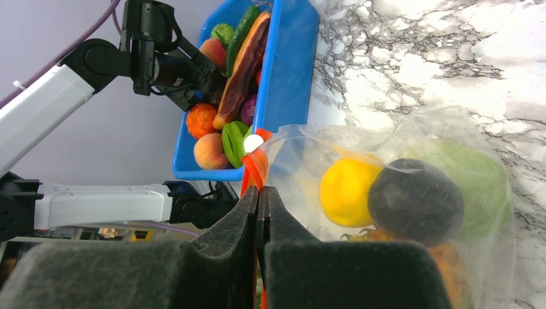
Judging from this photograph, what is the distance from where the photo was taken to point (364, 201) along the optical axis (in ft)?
0.772

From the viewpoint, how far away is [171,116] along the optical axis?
75.0 centimetres

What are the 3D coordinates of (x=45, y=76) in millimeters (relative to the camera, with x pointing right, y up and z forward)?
(-306, 107, 367)

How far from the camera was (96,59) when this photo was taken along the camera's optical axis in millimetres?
380

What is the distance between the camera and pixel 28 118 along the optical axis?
0.364 meters

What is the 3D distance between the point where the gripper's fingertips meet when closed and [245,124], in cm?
41.1

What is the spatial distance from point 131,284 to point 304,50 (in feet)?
1.730

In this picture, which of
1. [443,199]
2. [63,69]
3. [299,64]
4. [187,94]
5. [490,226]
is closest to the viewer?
[443,199]

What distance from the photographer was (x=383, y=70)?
40.8cm

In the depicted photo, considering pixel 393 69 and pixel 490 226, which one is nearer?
pixel 490 226

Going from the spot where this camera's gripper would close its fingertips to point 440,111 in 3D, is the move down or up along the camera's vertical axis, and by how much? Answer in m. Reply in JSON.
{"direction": "up", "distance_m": 0.072}

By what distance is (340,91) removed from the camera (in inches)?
18.15

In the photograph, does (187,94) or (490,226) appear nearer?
(490,226)

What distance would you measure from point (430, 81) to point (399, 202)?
22.2 cm

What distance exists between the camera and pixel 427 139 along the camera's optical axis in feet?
1.081

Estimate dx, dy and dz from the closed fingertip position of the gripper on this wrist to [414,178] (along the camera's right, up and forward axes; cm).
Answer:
(11.0, 0.2, 5.6)

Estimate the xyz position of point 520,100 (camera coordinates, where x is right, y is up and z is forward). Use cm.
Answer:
(24.6, 5.6, 27.7)

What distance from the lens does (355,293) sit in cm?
3.0

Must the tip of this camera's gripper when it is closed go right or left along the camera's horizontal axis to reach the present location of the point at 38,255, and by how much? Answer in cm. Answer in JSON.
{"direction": "left", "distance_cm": 2.2}

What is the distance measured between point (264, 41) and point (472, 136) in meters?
0.403

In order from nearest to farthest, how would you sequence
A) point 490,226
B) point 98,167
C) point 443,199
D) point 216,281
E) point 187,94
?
point 216,281 → point 443,199 → point 490,226 → point 187,94 → point 98,167

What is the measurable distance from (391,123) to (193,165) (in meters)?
0.412

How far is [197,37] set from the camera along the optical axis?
0.688m

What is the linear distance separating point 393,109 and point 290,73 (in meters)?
0.180

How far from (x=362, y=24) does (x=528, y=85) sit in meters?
0.260

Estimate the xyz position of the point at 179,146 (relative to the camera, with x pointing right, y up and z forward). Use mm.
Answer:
(-212, 22, 622)

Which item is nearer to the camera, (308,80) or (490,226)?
(490,226)
